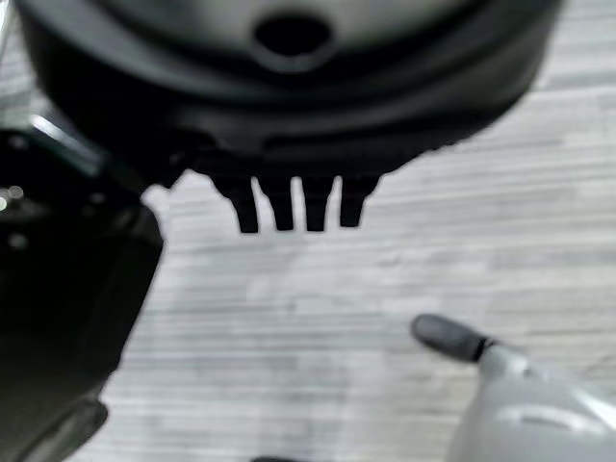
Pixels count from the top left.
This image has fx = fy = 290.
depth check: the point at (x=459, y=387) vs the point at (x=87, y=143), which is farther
point at (x=459, y=387)
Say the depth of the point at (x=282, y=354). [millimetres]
633
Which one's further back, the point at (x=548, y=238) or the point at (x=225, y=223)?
point at (x=225, y=223)
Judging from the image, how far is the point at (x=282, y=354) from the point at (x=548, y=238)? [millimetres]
578
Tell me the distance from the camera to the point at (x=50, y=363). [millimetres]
77
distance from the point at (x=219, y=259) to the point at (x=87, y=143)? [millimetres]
663
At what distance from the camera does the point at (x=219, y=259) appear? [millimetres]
710
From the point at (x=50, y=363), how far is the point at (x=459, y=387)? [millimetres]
637
